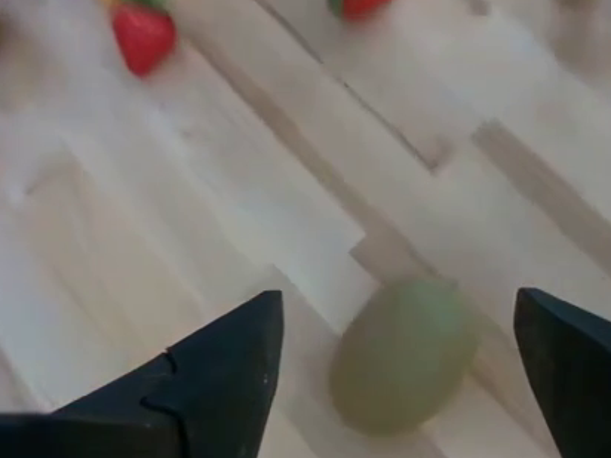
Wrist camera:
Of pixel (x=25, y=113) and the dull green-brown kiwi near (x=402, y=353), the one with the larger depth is pixel (x=25, y=113).
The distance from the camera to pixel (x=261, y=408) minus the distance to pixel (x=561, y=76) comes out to -137 mm.
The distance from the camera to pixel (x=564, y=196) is 218 mm.
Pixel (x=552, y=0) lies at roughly 238 mm from the camera.
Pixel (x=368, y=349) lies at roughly 189 mm from the camera.
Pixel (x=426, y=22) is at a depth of 251 mm.
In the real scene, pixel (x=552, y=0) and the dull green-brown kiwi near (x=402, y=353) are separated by 198 mm, point to point.
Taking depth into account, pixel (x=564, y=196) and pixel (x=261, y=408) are 189 mm apart.
